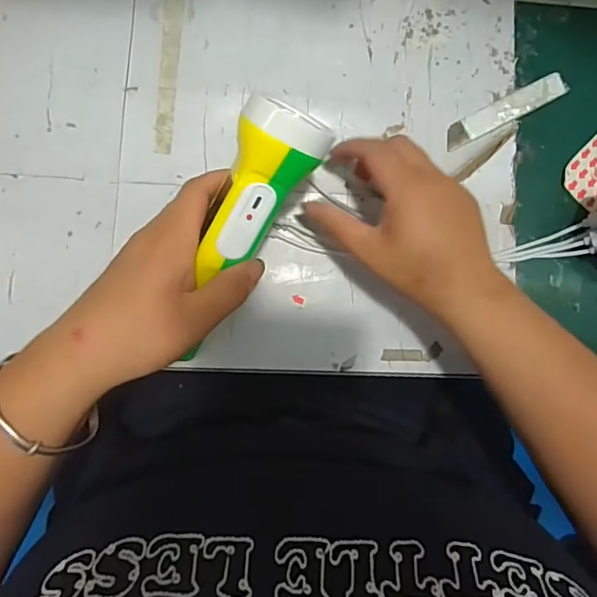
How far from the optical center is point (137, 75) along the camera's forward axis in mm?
338

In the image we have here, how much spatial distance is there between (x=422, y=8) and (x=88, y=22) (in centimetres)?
25.5

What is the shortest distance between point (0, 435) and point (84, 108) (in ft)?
0.716

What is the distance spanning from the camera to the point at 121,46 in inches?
13.22

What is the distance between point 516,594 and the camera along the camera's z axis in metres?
0.216

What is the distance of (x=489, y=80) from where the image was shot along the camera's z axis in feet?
1.169

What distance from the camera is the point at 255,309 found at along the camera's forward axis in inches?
14.11

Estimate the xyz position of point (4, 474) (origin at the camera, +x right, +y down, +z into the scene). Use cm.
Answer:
(-14.2, 8.1, 26.0)

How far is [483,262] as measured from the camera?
294 millimetres

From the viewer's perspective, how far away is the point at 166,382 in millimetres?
385

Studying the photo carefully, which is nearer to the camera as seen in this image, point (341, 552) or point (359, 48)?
point (341, 552)

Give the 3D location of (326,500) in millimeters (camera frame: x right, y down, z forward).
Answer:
(13, 92, 252)

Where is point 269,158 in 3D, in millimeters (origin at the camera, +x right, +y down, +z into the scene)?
(-15, -76, 249)

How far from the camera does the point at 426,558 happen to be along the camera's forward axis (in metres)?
0.229

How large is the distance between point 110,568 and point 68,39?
1.078ft

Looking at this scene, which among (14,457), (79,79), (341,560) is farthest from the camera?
(79,79)

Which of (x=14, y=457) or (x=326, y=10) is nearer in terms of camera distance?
(x=14, y=457)

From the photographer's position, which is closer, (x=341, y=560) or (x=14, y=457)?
(x=341, y=560)

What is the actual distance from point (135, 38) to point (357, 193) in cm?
20.1

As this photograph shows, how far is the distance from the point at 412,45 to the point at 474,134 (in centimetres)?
8.5

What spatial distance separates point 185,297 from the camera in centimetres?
25.7

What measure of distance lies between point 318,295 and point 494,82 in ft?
0.710

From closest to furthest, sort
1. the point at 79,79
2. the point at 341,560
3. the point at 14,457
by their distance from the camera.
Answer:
the point at 341,560 → the point at 14,457 → the point at 79,79
